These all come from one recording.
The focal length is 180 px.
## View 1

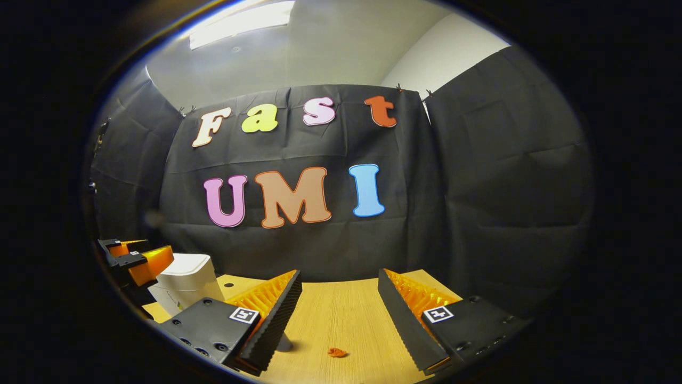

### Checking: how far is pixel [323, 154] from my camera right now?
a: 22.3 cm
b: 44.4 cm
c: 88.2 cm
c

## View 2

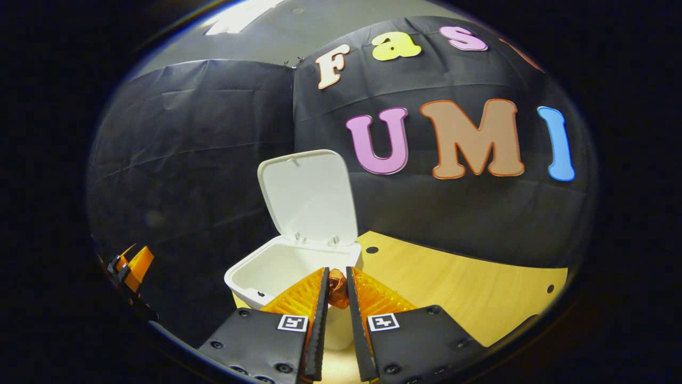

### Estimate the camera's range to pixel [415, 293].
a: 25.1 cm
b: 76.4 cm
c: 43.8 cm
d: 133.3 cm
c

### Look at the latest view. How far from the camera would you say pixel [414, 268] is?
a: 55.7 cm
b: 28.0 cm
a

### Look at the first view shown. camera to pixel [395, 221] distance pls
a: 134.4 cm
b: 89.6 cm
b

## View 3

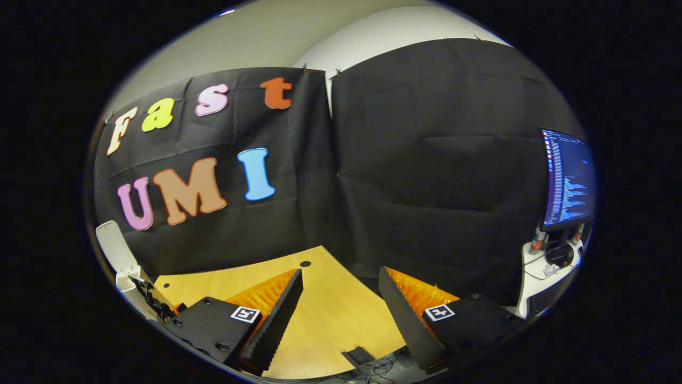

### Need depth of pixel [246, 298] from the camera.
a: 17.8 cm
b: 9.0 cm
b

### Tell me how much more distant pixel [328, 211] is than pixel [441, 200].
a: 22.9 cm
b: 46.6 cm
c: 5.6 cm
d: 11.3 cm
b

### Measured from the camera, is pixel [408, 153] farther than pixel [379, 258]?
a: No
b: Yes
a

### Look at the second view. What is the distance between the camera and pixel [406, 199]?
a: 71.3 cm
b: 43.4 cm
a

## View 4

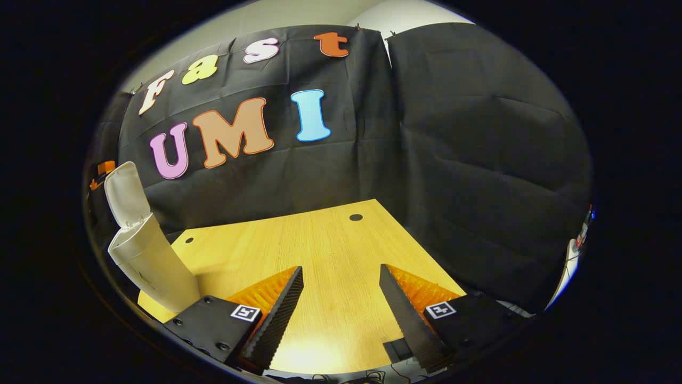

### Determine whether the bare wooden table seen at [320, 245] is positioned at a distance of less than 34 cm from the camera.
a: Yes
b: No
b

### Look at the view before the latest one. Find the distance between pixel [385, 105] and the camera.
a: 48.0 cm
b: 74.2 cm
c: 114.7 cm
b

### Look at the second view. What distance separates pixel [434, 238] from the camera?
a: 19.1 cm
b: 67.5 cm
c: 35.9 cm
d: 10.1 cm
b

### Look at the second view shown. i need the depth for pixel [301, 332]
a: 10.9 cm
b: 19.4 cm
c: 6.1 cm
c

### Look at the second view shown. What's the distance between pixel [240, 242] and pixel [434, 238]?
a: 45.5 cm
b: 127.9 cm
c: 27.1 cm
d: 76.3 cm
b

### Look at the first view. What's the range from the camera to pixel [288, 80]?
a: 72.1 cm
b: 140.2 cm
b

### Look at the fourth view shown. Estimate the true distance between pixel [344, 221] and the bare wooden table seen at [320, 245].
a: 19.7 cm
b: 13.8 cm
a

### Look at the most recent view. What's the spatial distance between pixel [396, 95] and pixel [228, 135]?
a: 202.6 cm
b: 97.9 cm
b

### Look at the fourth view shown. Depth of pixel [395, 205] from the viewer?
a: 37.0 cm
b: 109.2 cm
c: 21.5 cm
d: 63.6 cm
b

